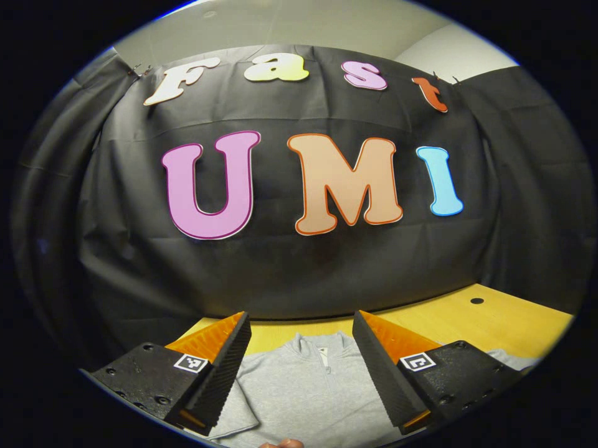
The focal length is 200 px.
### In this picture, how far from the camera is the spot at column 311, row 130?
roughly 0.531 m

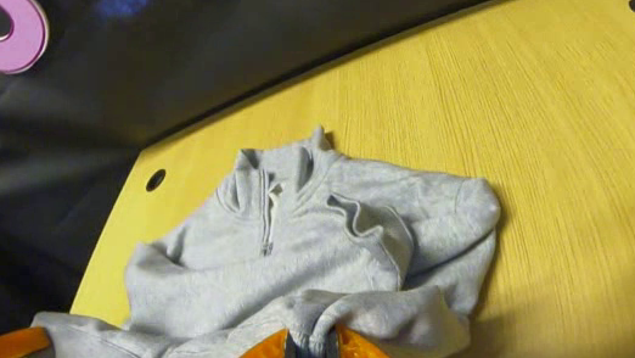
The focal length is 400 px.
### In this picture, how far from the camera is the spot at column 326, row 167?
roughly 0.441 m

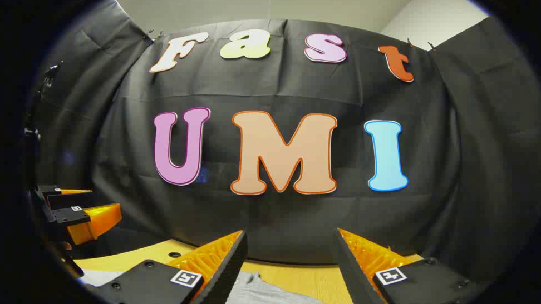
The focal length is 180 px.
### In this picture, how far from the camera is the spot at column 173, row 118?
roughly 0.653 m

